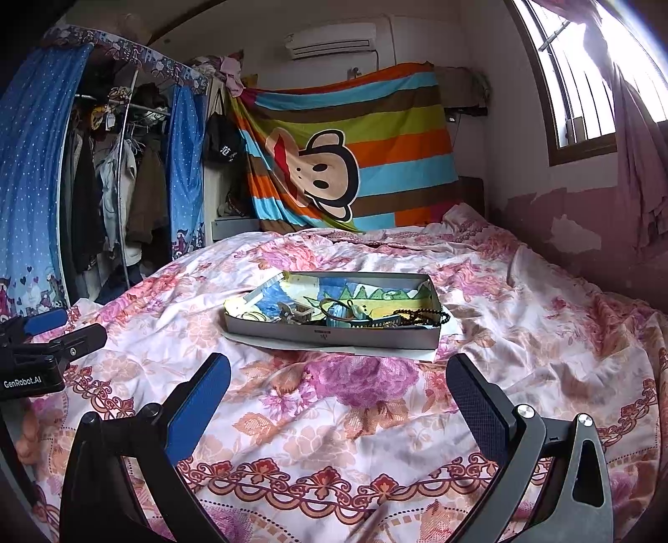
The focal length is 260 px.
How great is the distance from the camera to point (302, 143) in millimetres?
1608

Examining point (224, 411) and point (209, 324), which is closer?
point (224, 411)

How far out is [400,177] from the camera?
1.653 metres

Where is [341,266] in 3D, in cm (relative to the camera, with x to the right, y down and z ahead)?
(1.8, -4.8, 81.0)

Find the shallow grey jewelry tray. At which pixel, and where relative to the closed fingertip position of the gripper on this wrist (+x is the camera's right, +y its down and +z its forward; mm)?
(335, 336), offset (-2, 40, 231)

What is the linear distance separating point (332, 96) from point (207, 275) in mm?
1640

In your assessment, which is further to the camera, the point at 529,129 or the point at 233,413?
the point at 529,129

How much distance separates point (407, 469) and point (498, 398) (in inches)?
6.15

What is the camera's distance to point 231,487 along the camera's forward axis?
0.135 metres

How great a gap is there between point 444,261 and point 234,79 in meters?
1.934

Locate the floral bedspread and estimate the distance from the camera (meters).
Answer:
(335,417), 0.237 meters

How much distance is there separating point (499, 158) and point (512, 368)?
1.770 metres

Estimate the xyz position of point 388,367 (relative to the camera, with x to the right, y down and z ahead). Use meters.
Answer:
(0.061, 0.097, 0.277)

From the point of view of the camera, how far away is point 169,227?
3.702 feet

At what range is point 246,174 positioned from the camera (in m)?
1.561

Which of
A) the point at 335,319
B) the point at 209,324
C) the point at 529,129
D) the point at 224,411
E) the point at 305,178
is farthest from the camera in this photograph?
the point at 305,178

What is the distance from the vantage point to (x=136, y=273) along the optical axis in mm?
1093

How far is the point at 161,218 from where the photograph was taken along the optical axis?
3.539ft

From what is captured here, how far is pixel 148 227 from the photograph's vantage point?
99.9 cm
